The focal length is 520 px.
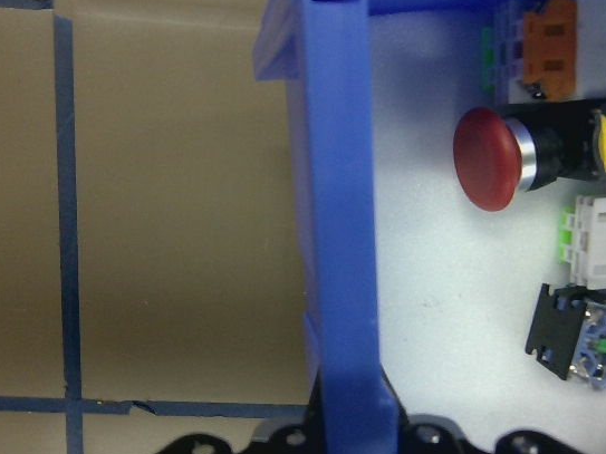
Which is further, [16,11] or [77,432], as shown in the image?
[77,432]

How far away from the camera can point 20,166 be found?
29.7 cm

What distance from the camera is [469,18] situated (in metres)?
0.215

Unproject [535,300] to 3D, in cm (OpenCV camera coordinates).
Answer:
(11.1, 3.5, 24.6)

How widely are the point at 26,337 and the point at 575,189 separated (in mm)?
316

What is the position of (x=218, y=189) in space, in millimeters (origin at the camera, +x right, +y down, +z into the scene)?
(-50, -22, 305)

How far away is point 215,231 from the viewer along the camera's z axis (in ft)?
1.019

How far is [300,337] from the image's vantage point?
0.327 meters

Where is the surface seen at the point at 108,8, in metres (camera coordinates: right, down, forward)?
(-0.107, -0.120, 0.282)

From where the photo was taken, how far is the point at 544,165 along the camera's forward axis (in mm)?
198

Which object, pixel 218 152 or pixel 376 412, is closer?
pixel 376 412

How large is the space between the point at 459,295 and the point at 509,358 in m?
0.043

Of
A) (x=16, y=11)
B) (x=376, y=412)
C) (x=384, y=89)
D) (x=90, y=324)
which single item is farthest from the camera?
(x=90, y=324)

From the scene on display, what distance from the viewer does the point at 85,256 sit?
0.310m

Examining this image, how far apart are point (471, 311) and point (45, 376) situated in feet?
0.844

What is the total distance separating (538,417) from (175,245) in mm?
219

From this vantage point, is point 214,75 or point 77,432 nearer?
point 214,75

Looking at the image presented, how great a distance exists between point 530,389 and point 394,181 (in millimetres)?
128

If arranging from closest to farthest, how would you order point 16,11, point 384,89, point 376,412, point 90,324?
point 376,412, point 384,89, point 16,11, point 90,324

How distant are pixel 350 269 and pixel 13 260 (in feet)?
0.900

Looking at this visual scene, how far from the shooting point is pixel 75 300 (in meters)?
0.315

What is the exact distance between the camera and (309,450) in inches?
4.30

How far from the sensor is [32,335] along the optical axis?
318mm
